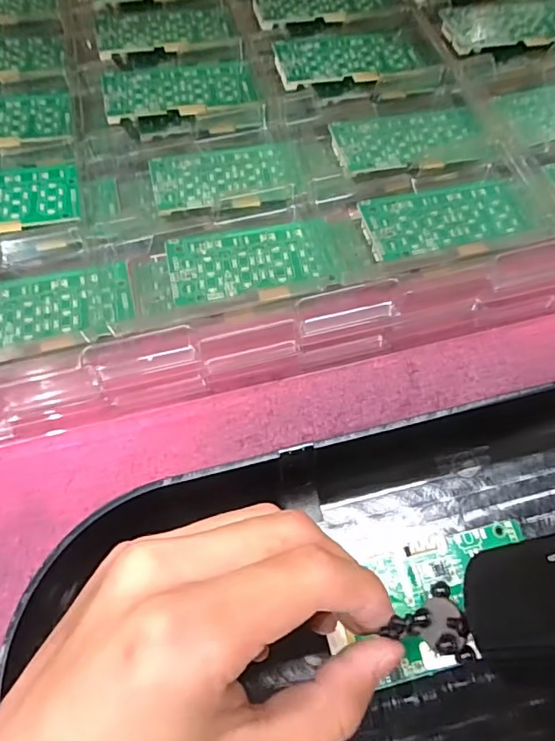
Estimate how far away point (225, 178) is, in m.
0.321
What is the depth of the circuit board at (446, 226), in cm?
29.8
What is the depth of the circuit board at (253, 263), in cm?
29.1
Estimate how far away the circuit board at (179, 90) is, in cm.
34.1
